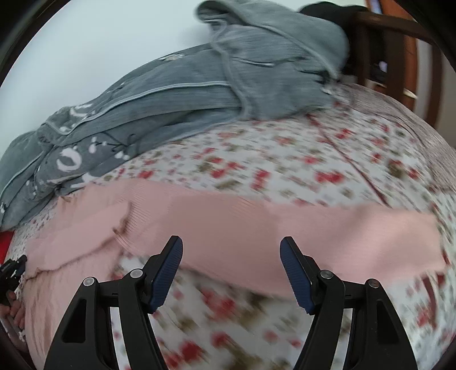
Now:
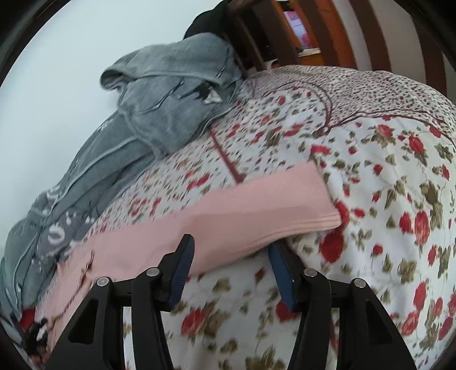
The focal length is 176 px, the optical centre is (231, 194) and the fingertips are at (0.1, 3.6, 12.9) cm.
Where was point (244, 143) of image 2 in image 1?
[364, 157]
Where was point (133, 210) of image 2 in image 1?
[212, 170]
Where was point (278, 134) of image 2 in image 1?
[402, 170]
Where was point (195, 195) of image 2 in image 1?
[337, 195]
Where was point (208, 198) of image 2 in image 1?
[367, 210]
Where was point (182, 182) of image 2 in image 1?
[301, 165]
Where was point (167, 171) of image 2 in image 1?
[263, 140]
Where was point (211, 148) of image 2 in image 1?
[325, 142]
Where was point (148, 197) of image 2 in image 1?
[240, 162]
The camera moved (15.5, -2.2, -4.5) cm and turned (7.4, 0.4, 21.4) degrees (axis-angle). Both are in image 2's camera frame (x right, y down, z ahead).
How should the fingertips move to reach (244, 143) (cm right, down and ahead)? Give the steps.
Same point in image 1: (364, 157)
Lens distortion: too large to triangulate
Estimated depth ≈ 26.4 cm
Right of the camera ≈ 2.1 cm
Down from the camera ≈ -7.8 cm
From the fingertips = (right, down, depth) − fingertips = (2.1, -7.8, 26.4) − (0.1, 3.6, 12.9) = (2.0, -11.4, 13.5) cm
Is that point where the fingertips would close? no
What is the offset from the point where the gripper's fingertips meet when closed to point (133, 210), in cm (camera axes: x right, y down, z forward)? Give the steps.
Same point in image 1: (212, 170)
Lens distortion: too large to triangulate
Estimated depth ≈ 30.1 cm
Right of the camera ≈ -18.8 cm
Down from the camera ≈ 3.2 cm
From the fingertips = (right, down, depth) − fingertips = (-18.8, 3.2, 30.1) − (0.1, 3.6, 12.9) = (-18.9, -0.4, 17.2) cm
Is that point where the fingertips would close? no
